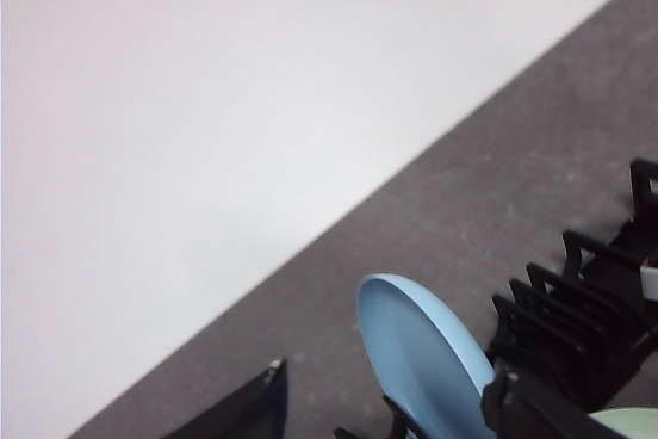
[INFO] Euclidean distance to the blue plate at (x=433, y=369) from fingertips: 0.34 m.
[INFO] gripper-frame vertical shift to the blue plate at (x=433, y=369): Down 0.17 m.
